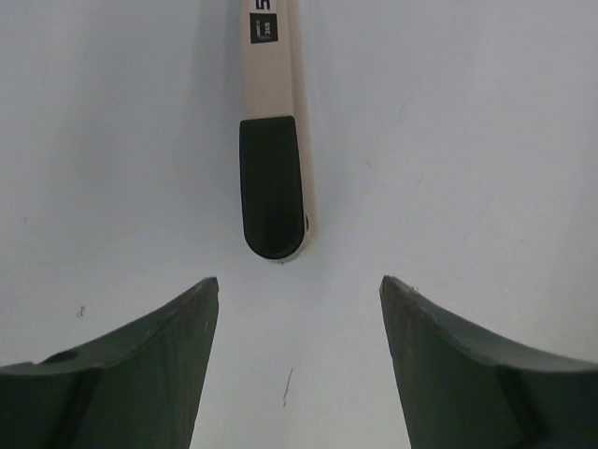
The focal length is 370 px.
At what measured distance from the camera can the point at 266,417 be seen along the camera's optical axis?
0.762 ft

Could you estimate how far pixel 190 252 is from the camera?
0.221m

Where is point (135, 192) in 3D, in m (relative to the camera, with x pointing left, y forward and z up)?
(0.101, 0.219, 0.021)

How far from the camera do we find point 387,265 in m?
0.216

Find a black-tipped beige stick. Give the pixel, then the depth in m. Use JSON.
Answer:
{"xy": [271, 187], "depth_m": 0.160}

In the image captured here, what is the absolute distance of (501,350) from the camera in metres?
0.063

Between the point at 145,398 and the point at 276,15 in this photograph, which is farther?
the point at 276,15

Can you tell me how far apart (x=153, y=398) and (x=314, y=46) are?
18.9 centimetres

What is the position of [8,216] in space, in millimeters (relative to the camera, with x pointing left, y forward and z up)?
(182, 225, 7)

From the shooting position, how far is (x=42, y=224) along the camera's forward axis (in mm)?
224

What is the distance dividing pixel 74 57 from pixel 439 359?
245 millimetres

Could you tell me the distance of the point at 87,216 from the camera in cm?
22.2

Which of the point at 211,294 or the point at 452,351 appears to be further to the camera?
the point at 211,294

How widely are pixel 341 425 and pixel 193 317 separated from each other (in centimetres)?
15.9

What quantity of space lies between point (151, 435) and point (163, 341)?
0.021 meters

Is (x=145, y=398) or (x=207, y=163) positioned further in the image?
(x=207, y=163)

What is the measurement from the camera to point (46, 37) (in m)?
0.211

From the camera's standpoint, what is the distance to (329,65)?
0.205 m
